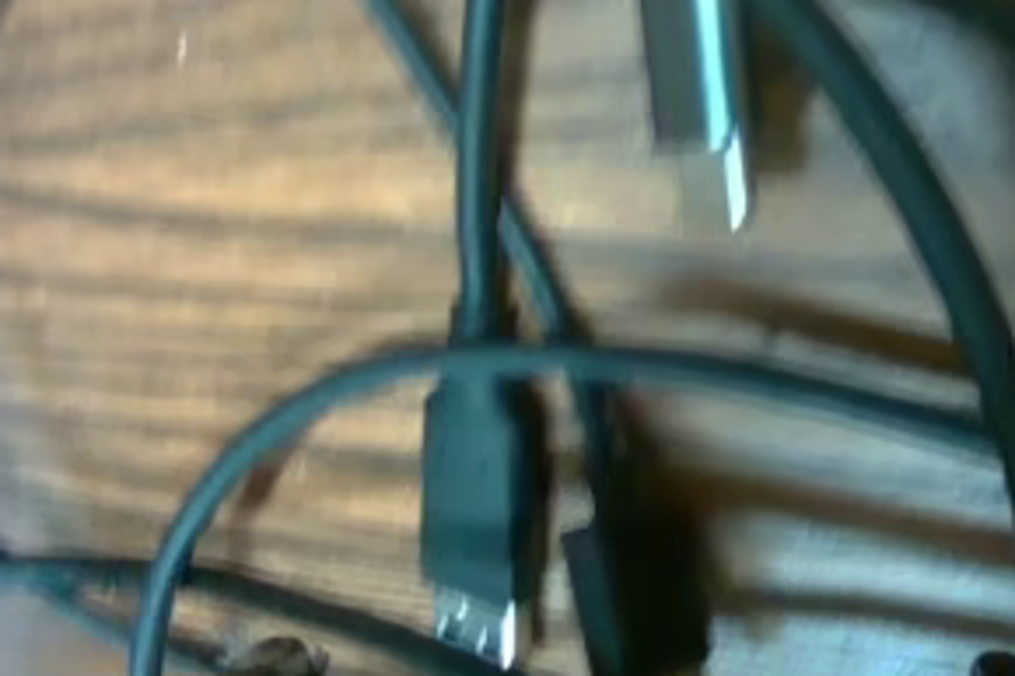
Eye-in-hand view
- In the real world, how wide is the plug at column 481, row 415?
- about 0.6 inches
